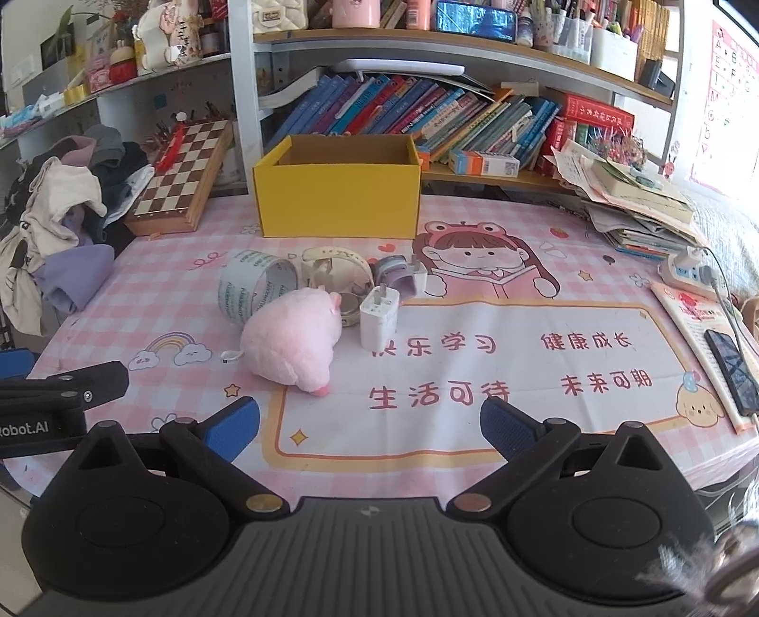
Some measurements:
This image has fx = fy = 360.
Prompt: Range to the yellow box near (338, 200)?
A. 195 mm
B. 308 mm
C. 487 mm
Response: C

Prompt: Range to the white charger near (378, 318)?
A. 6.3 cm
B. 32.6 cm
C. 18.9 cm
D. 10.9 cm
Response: B

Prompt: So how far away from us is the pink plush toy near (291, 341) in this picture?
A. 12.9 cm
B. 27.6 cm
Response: B

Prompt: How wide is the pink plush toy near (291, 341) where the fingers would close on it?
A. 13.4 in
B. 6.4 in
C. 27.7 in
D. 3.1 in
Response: D

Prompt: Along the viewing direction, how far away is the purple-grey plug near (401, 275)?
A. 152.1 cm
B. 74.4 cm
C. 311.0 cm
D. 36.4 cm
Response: D

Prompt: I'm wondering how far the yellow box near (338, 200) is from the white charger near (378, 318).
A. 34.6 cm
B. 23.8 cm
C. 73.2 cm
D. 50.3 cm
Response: B

